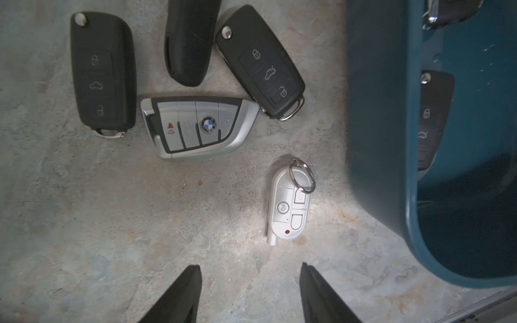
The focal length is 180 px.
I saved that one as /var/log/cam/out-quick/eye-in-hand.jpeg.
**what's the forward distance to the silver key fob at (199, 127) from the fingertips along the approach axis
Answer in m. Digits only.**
0.056

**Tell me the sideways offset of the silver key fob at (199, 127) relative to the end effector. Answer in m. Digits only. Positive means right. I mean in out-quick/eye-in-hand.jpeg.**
-0.035

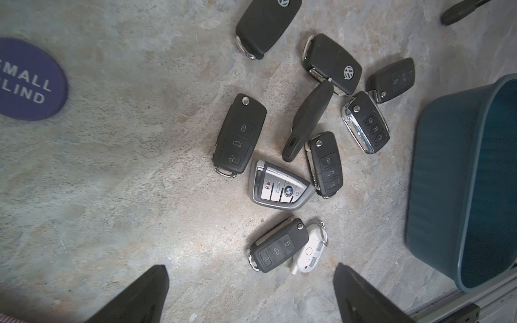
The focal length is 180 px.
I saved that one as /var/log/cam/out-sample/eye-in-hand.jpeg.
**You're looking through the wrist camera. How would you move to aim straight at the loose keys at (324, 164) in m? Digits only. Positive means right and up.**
(0.075, 0.006)

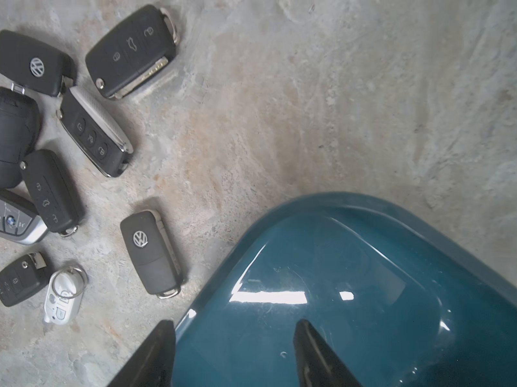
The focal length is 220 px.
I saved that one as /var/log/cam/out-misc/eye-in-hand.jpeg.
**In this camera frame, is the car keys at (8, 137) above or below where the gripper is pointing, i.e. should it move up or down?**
up

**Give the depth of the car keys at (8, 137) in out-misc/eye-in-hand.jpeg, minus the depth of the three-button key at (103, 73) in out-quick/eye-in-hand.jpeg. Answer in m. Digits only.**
0.070

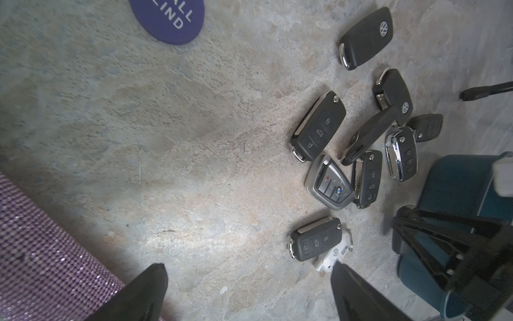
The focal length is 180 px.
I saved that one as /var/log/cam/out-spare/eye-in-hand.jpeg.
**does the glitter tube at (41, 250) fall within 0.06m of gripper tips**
Nope.

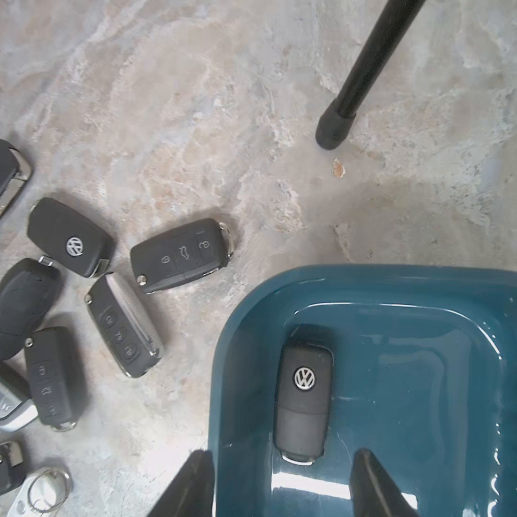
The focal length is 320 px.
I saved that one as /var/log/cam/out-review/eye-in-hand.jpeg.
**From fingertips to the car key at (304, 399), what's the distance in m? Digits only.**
0.094

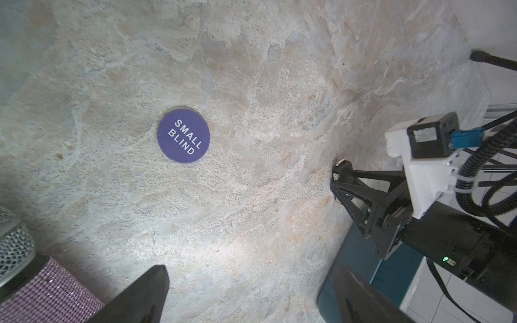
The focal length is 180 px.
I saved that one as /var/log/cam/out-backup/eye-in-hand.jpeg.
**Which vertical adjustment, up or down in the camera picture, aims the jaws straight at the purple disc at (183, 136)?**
up

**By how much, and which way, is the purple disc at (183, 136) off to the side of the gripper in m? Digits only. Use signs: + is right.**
-0.064

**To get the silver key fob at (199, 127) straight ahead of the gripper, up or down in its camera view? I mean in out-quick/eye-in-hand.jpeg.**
up

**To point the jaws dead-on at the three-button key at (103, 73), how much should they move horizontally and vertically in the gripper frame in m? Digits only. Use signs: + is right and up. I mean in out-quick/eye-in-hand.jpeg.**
(-0.089, 0.087)

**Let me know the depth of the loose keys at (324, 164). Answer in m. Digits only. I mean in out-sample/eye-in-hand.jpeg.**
0.188

